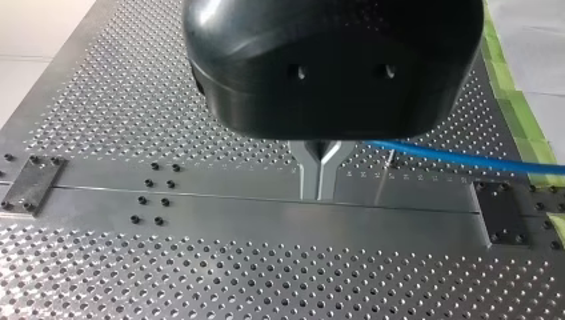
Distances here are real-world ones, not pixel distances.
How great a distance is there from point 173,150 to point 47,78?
0.298 meters

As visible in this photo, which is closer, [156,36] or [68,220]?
[68,220]

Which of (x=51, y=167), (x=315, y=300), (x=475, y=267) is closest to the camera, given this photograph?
(x=315, y=300)

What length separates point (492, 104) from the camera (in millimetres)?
680

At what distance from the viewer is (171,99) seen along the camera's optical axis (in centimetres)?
67.5

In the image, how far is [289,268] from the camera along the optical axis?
0.482 metres

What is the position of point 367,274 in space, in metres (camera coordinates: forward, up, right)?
(0.477, -0.119, 0.094)

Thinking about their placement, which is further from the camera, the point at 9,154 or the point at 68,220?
the point at 9,154

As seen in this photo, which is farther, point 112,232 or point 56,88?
point 56,88

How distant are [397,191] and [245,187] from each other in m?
0.210

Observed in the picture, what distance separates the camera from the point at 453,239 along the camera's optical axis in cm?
51.0

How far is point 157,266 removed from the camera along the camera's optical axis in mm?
479

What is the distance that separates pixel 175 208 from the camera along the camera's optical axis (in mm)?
533

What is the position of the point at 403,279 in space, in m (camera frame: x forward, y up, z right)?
(0.474, -0.125, 0.135)

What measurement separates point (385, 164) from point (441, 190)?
0.274 ft

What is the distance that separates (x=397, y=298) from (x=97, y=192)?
1.334 feet

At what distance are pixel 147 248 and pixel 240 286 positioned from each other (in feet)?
0.413

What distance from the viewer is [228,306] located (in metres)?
0.449

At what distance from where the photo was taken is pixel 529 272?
1.583 feet

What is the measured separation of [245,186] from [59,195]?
0.248 metres

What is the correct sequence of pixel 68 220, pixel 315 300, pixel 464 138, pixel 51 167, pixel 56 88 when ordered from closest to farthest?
pixel 315 300 < pixel 68 220 < pixel 51 167 < pixel 464 138 < pixel 56 88

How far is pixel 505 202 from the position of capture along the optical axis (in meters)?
0.546

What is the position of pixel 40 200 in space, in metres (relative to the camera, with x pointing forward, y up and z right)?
(0.531, -0.037, -0.322)
